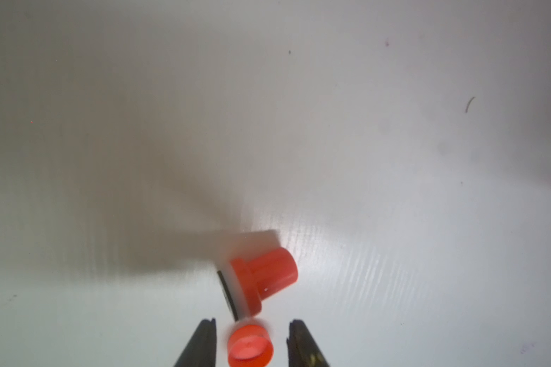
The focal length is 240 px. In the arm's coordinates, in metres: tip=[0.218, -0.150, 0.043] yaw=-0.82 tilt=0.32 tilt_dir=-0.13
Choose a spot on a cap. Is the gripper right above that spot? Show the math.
Cap: pixel (250, 346)
Spot straight below the gripper: (245, 308)
Gap right in the image ≈ 0.007 m
Gap up in the image ≈ -0.038 m
Image right, in the arm's axes = (cos(yaw), sin(yaw)) = (cos(-0.82), sin(-0.82)) = (0.682, -0.731)
Image up, in the arm's axes = (-sin(yaw), cos(yaw)) = (0.731, 0.682)
Move = gap right × image right + gap up × image up = 0.007 × (0.682, -0.731) + (-0.038) × (0.731, 0.682) = (-0.023, -0.031) m
Goal = tip + move = (0.218, -0.150) + (-0.023, -0.031) = (0.195, -0.181) m
Distance to move = √((-0.023)² + (-0.031)²) = 0.039 m
Lined up (within 0.02 m)? 0.039 ≥ 0.02, so no
